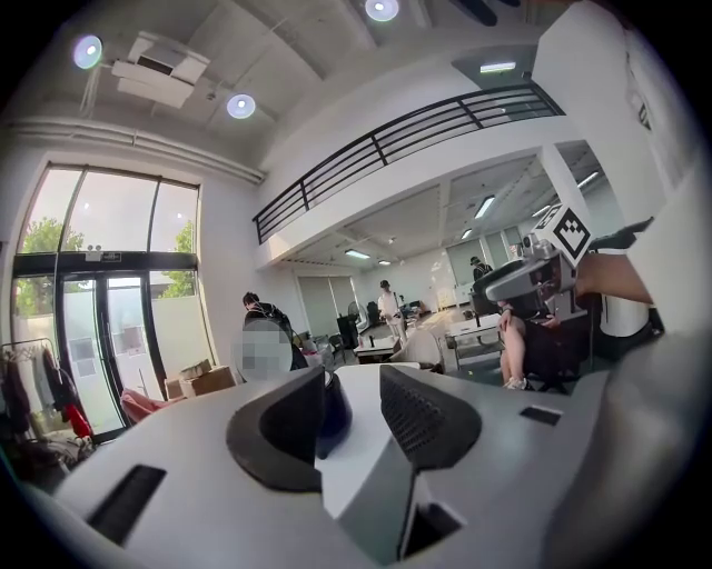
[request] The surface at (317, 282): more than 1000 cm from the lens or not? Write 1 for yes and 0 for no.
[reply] 0
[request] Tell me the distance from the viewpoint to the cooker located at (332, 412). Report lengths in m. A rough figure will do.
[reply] 0.45 m.
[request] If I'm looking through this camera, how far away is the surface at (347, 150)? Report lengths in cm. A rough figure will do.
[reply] 238 cm.
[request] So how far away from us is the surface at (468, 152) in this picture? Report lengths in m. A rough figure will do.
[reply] 1.45 m.
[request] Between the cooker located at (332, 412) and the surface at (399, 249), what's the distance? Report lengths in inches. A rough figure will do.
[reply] 216 in.
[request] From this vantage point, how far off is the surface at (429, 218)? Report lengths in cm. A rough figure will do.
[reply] 342 cm.
